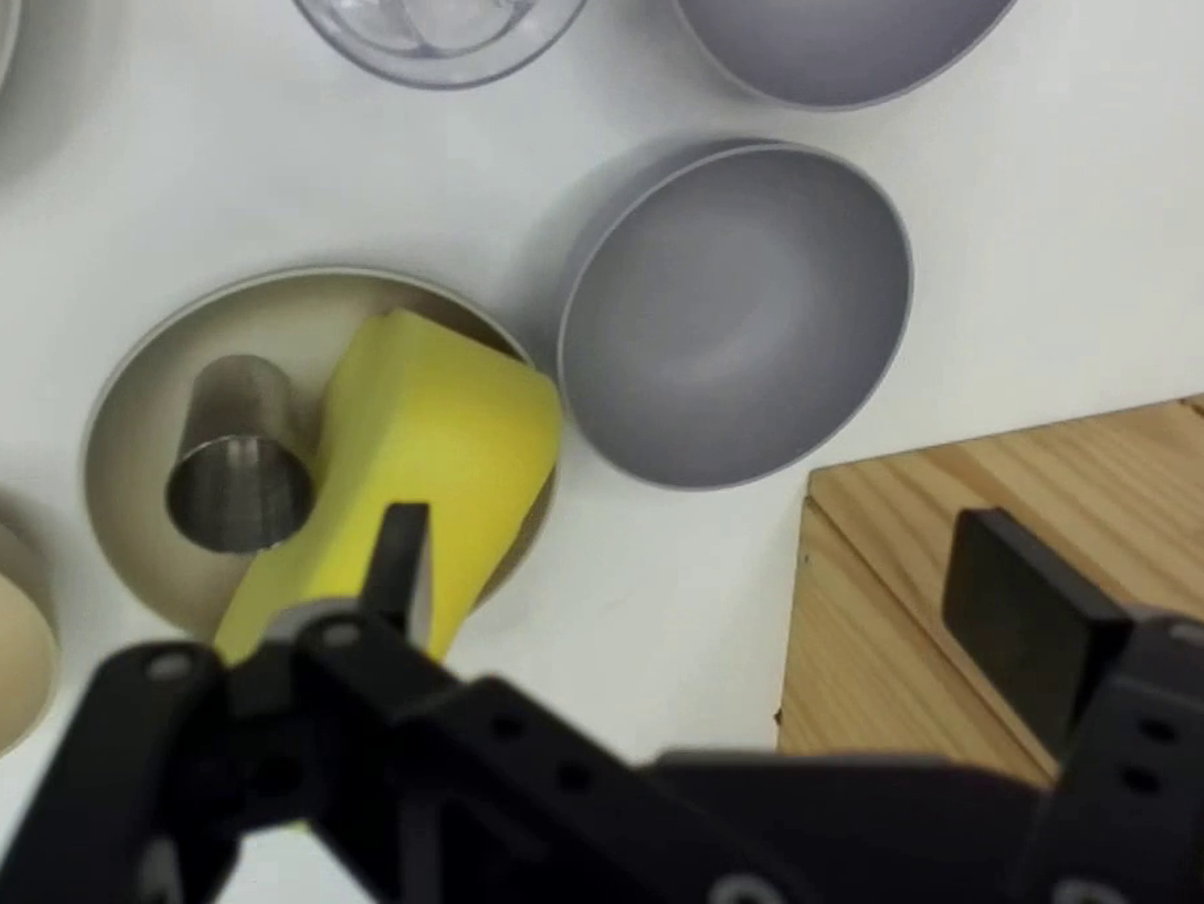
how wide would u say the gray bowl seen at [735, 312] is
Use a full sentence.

The gray bowl seen at [735, 312] measures 157mm across.

